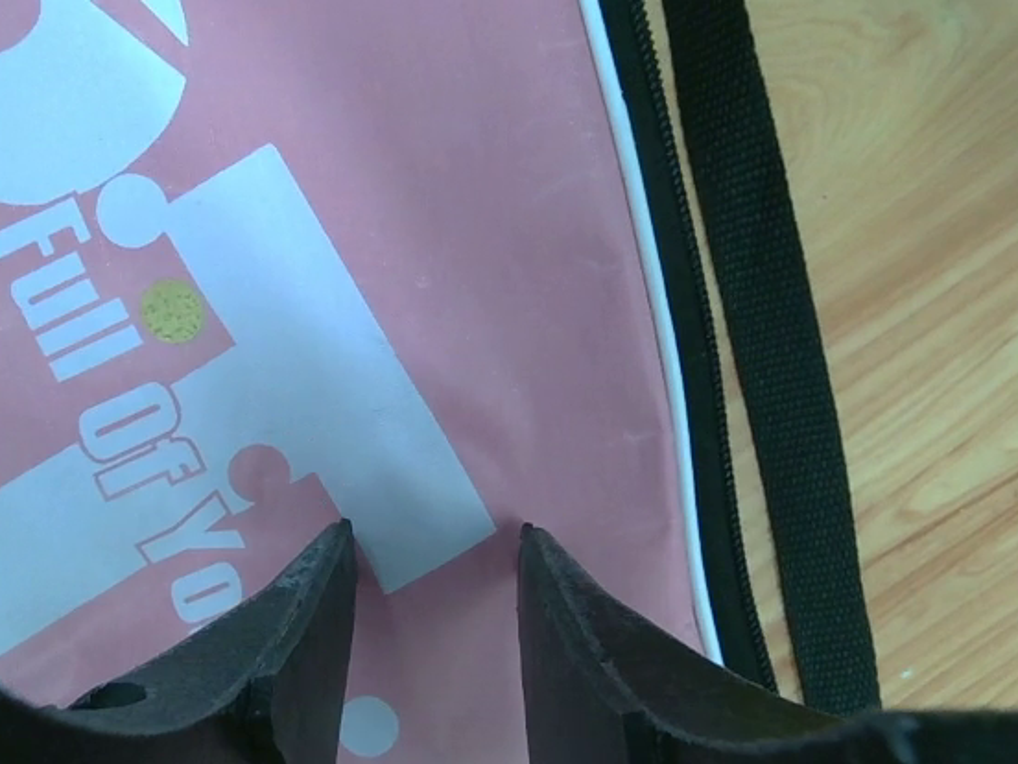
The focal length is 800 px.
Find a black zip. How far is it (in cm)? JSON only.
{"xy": [633, 69], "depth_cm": 16.5}
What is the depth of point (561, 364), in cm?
16.4
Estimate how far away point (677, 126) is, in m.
0.17
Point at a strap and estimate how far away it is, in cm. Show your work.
Pixel: (725, 109)
Endpoints: (735, 362), (822, 343)
Size in the image = √((822 − 735)² + (362 − 343)²) = 89 px
True size ≈ 2.1 cm
Distance from the camera = focal length × true size ÷ size in the image = 800 × 2.1 ÷ 89 = 18.9 cm
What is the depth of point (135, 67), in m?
0.15
